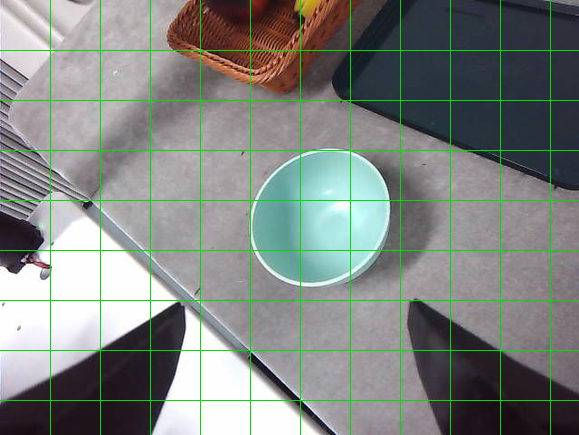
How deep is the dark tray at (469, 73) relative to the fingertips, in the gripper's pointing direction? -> 29.9 cm.
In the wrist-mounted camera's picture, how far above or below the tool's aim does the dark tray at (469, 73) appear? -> 5.8 cm up.
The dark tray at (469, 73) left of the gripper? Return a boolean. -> False
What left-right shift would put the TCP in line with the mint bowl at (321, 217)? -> 2.3 cm right.
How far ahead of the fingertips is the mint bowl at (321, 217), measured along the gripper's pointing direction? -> 24.5 cm.
